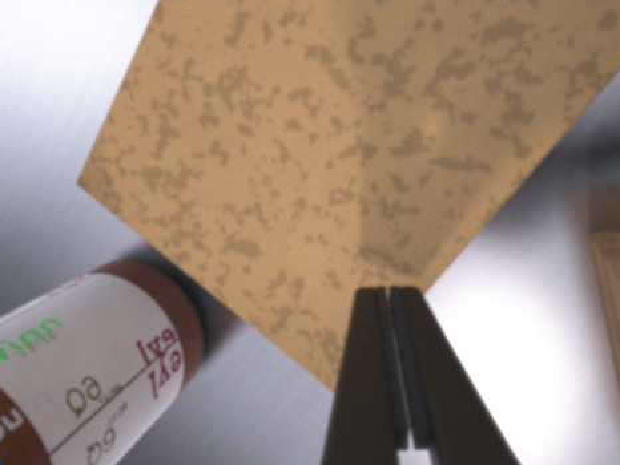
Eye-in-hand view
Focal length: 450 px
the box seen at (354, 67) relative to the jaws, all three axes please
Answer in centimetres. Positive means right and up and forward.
[-0.8, 5.1, 1.5]
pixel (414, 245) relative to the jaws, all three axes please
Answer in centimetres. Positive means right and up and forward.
[0.7, 1.0, 0.6]
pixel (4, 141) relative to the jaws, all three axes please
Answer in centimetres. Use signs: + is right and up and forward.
[-13.6, 1.7, 7.2]
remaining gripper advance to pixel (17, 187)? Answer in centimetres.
6.9
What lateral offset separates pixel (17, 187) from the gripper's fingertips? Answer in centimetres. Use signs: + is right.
-13.3
